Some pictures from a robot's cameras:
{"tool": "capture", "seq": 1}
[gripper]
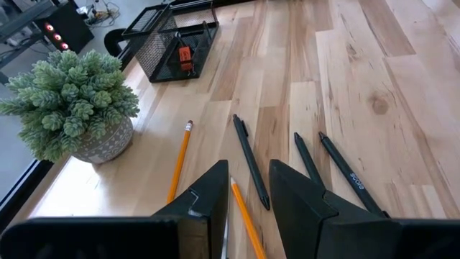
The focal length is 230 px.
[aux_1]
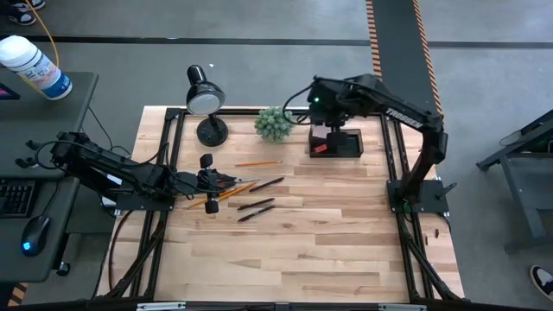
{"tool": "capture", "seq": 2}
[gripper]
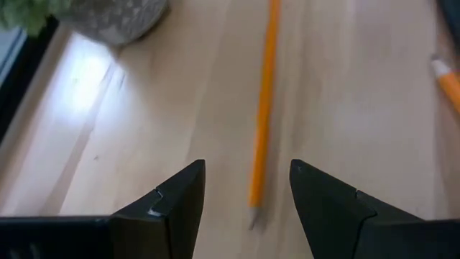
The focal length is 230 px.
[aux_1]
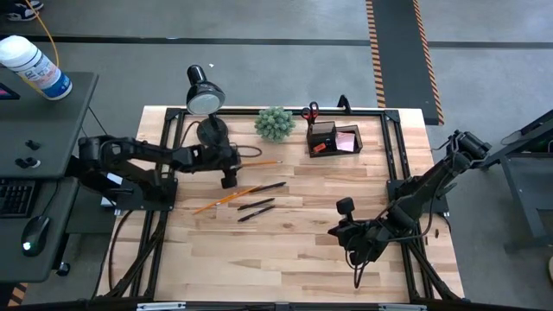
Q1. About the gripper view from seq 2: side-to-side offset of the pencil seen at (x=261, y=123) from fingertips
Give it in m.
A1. right 0.009

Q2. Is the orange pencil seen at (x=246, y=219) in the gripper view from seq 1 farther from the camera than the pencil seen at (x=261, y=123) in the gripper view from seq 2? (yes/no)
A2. Yes.

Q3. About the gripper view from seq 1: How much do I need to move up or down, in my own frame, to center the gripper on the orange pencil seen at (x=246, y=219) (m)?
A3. down 0.108

